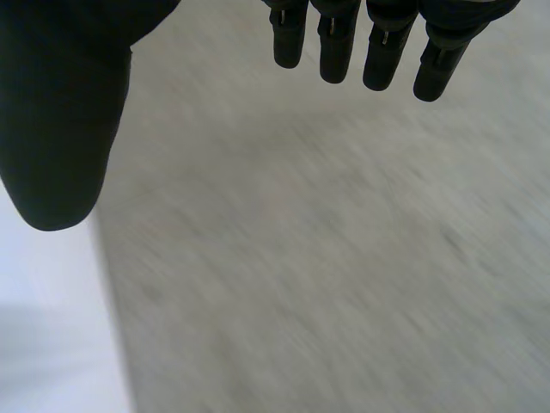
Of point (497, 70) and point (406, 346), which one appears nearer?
point (406, 346)

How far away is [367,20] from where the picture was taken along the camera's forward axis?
2.329 ft

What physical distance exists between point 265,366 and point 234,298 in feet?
0.37

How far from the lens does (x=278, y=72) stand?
68.1 cm

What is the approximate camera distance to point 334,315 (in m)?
0.53

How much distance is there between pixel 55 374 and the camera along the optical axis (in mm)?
367

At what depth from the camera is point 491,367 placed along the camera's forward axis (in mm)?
499

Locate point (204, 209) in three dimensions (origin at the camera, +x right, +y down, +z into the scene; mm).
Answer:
(-120, 10, 601)

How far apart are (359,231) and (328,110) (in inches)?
9.51

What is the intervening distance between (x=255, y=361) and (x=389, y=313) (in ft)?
0.73

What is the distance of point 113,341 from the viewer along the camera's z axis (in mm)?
513

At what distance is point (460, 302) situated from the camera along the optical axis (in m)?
0.53

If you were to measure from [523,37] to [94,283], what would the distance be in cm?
92.1

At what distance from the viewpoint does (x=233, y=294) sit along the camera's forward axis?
1.812 feet

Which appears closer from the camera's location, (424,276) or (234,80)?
(424,276)

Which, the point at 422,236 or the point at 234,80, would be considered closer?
the point at 422,236

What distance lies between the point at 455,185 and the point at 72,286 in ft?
2.05

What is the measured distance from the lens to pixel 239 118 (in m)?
0.66

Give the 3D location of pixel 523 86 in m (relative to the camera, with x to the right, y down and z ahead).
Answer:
(0.482, -0.224, 0.642)

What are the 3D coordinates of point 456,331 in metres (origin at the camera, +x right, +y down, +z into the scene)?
(0.284, 0.197, 0.517)

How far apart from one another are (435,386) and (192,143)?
569 mm
